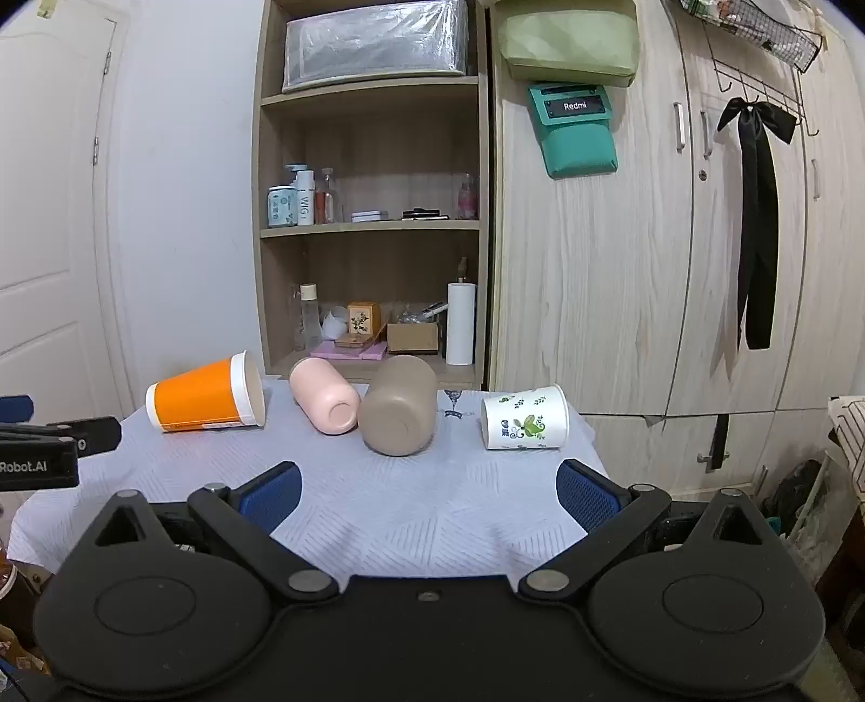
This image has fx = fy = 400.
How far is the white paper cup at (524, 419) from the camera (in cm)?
40.7
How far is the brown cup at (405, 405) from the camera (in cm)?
39.5
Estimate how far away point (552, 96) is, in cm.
54.2
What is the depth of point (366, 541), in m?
0.286
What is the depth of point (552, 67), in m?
0.485
